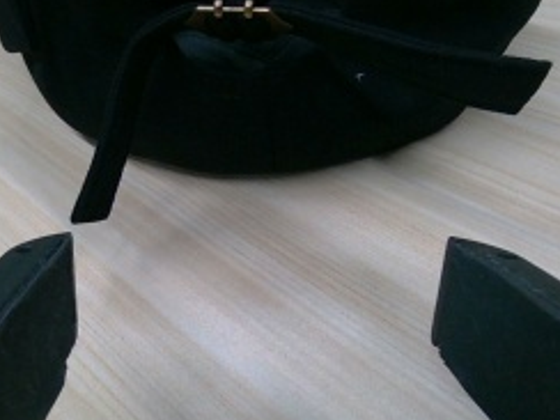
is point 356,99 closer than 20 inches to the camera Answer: yes
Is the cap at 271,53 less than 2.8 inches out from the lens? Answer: no
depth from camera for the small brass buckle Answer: 5.1 inches
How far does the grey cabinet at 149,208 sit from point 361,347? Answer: The camera can't see the grey cabinet from here.
